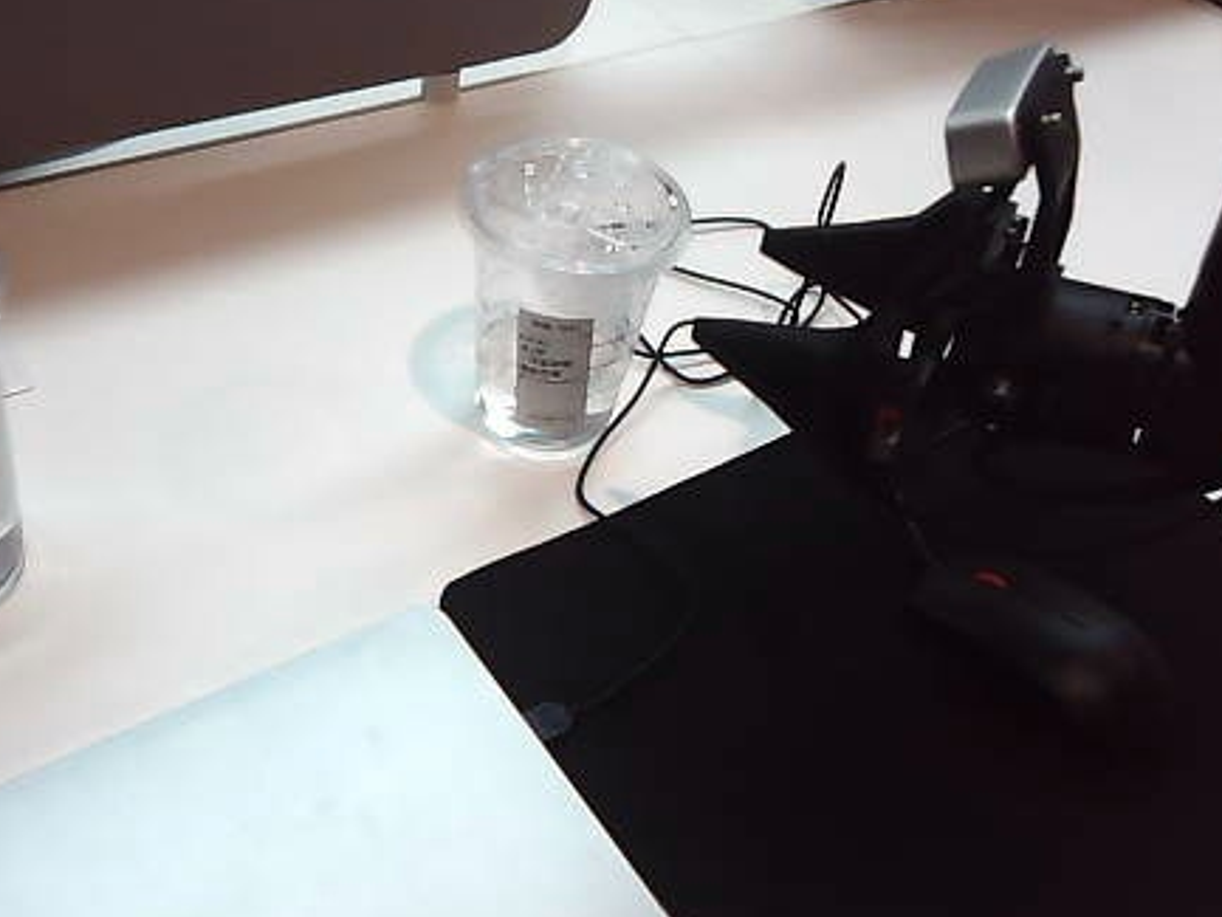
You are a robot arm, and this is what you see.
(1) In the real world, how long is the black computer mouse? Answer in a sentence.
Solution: Along its longest axis, the black computer mouse measures 3.9 inches.
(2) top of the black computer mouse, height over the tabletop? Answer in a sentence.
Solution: Measured up from the tabletop, the highest point of the black computer mouse is at 1.3 inches.
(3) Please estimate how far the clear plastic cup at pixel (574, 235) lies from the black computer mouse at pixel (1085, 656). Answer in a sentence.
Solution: From the clear plastic cup at pixel (574, 235) to the black computer mouse at pixel (1085, 656) it is 10.4 inches.
